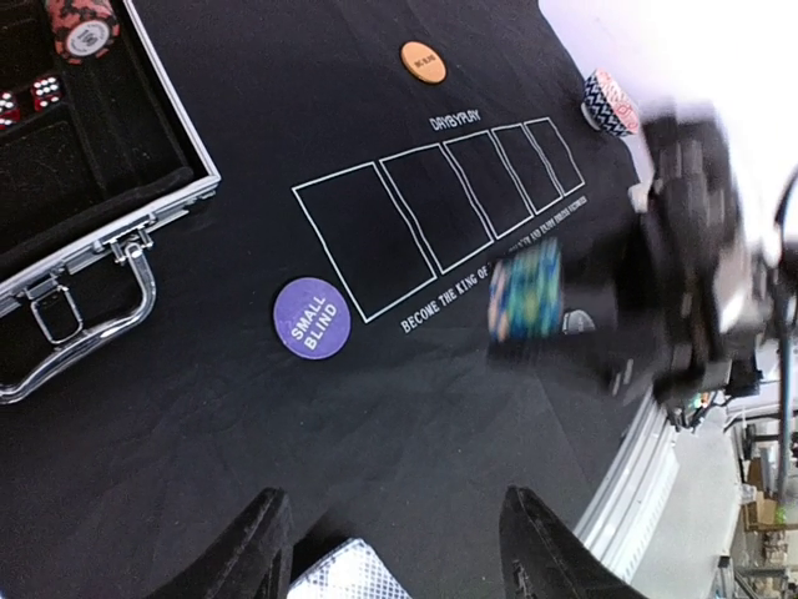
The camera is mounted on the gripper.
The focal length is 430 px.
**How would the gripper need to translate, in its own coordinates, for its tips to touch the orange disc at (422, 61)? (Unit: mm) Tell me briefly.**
Roughly 23 mm right, 130 mm up and 357 mm forward.

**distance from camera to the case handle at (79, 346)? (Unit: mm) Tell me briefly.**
It's roughly 159 mm from the lens.

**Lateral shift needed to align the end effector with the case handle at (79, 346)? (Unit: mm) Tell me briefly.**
Probably 147 mm left.

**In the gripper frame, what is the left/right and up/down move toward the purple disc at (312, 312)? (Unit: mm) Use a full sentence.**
It's 48 mm left and 25 mm down in the gripper's frame.

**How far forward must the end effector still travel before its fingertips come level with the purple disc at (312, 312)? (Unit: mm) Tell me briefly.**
Still 147 mm.

